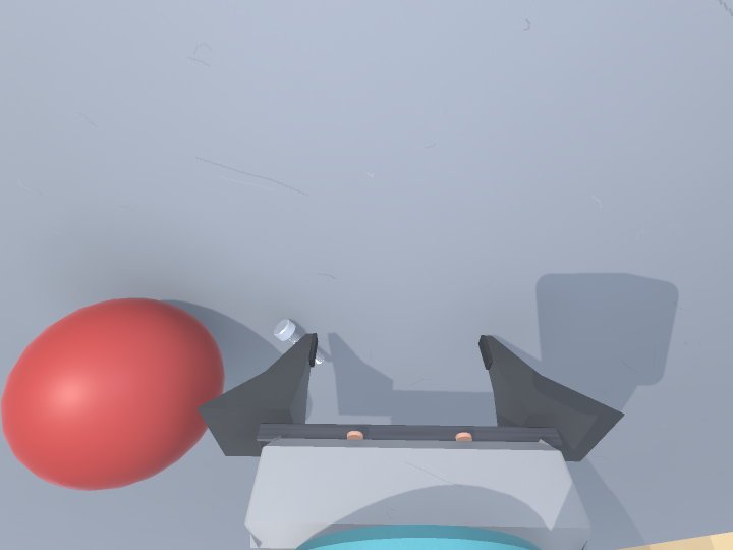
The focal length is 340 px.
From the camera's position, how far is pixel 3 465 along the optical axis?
0.30 meters

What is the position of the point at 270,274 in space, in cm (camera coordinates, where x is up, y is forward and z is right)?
(0.0, 14.5, -4.1)

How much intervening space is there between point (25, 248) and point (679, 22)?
0.766 ft

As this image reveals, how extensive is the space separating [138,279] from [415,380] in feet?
0.47

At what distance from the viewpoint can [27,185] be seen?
0.410ft

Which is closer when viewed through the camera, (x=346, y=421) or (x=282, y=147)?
(x=282, y=147)

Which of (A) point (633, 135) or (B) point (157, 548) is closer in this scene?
(A) point (633, 135)

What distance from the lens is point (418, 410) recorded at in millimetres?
208

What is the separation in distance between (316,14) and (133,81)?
0.06 m

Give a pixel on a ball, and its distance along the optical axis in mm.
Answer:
[111,393], 109 mm

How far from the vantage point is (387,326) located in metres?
0.16

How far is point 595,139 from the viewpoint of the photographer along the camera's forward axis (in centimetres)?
10.4

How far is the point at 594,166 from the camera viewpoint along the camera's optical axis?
0.11m

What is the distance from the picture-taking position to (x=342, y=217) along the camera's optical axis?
12.6cm

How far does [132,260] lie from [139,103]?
68mm

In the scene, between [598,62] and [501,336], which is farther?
[501,336]

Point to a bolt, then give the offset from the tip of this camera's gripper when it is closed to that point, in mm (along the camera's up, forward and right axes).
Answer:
(289, 333), offset (1, 4, -49)

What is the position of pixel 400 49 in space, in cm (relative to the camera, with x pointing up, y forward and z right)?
(6.1, 9.2, 0.9)

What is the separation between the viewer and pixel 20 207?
0.429 feet
